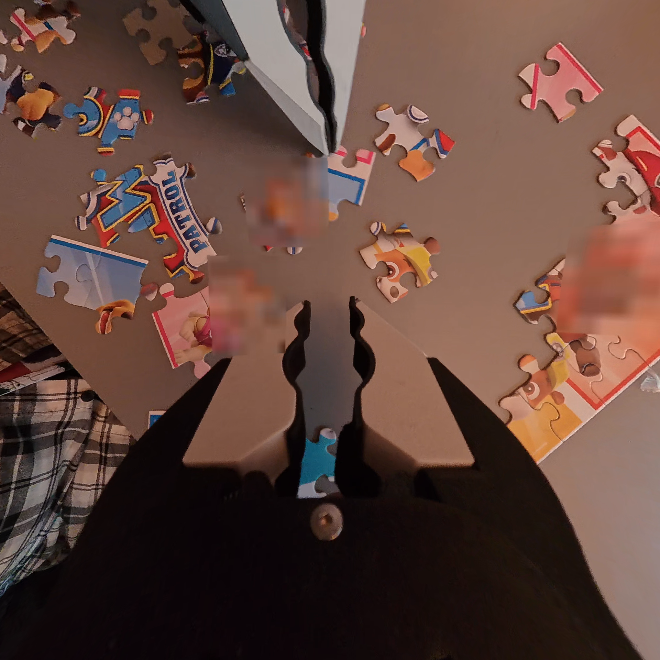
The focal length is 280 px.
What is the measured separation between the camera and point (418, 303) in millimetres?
169

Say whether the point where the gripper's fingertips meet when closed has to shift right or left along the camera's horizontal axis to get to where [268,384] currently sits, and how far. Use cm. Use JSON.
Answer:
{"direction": "left", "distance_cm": 1.9}

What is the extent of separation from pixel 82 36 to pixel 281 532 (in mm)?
312

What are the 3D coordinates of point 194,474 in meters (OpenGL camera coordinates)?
(-0.030, -0.031, -0.060)

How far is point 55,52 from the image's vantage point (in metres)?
0.185

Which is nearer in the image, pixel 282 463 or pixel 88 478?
pixel 282 463

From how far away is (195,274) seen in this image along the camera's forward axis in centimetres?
17.5

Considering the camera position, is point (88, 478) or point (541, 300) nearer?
point (541, 300)

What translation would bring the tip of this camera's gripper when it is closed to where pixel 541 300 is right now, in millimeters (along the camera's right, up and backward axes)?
(127, 3, -14)

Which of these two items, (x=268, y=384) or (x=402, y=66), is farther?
(x=402, y=66)

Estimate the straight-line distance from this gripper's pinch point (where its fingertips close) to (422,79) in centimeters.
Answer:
15.8

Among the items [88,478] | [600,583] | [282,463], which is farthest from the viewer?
[88,478]

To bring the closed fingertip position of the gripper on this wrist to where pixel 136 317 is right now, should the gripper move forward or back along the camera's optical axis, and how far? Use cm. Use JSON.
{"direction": "forward", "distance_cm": 2.2}

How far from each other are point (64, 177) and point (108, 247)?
0.056 meters

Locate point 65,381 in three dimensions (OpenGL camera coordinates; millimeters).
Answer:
(-247, -48, -258)

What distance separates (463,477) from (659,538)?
0.202 m

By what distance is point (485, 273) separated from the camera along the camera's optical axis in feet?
0.552

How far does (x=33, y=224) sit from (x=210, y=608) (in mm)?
249

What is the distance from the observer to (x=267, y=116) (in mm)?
178

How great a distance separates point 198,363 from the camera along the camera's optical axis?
0.172 metres

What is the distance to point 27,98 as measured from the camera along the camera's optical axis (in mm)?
184

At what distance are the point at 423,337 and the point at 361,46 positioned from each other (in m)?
0.191

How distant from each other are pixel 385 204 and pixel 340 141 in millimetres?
45

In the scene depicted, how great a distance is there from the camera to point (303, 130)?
0.154 m

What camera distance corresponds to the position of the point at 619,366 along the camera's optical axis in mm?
162

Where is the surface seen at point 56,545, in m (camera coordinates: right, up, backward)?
(-0.295, -0.233, -0.299)

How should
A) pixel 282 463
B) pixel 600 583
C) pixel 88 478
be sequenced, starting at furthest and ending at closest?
1. pixel 88 478
2. pixel 600 583
3. pixel 282 463
